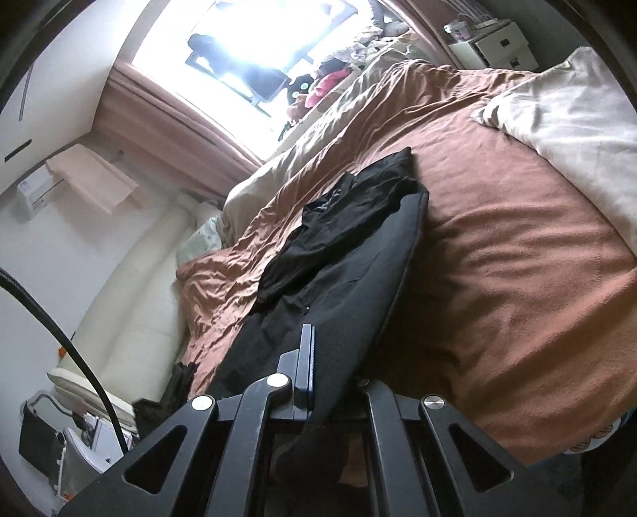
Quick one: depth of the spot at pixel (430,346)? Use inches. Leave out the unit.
8.3

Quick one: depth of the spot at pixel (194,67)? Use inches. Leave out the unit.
61.5

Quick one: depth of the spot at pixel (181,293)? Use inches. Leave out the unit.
53.5

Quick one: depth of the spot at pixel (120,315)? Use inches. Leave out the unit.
41.6

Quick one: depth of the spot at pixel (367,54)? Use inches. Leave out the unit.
49.1

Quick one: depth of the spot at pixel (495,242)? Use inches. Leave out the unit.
8.1

